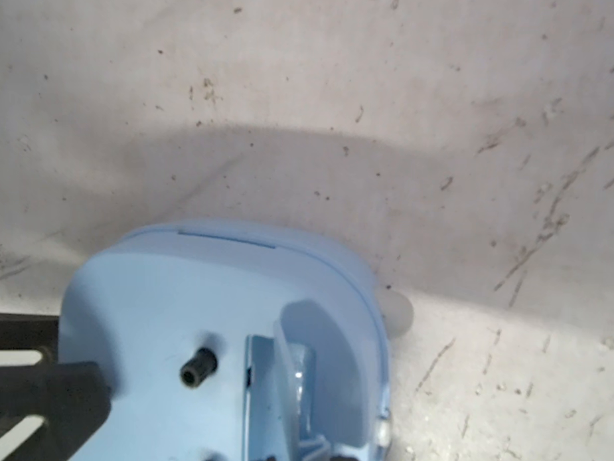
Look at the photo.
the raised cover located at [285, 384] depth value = 96 mm.
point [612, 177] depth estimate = 111 mm.
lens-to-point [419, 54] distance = 118 mm.
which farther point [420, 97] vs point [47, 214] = Point [47, 214].
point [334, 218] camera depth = 133 mm.
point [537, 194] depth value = 117 mm.
